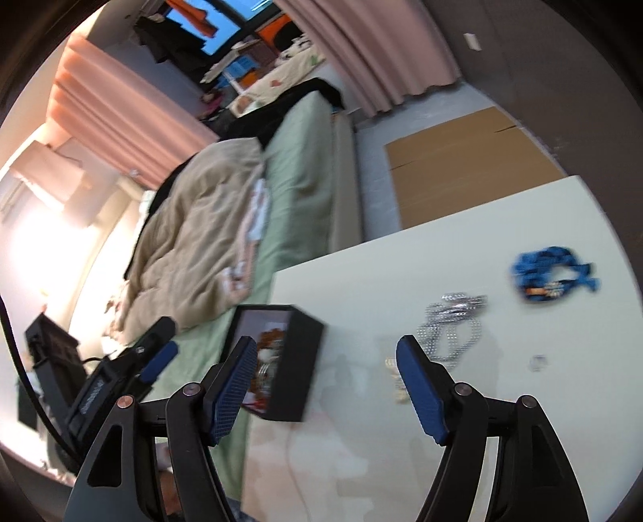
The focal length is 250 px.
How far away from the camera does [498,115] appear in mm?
776

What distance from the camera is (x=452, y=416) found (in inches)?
2.50

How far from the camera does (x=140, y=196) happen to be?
1831 millimetres

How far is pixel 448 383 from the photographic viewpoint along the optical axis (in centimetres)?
7.5

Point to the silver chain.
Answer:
(450,325)

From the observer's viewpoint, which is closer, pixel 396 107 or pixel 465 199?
pixel 465 199

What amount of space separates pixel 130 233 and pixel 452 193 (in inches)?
96.11

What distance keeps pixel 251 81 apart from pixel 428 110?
129.9cm

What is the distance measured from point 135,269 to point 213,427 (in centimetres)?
101.0

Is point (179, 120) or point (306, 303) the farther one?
point (179, 120)

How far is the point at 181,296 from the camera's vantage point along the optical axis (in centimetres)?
43.3

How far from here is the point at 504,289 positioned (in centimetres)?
17.8

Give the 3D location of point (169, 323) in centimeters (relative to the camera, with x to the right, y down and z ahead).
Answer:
(-12.3, 3.7, 16.6)

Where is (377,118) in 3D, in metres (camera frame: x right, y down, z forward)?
(0.342, -1.037, 1.359)

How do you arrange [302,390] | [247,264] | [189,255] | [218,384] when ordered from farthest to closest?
[189,255]
[247,264]
[302,390]
[218,384]

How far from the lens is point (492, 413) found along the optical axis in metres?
0.061

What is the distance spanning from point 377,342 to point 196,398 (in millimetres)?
194

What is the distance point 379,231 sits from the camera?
919mm
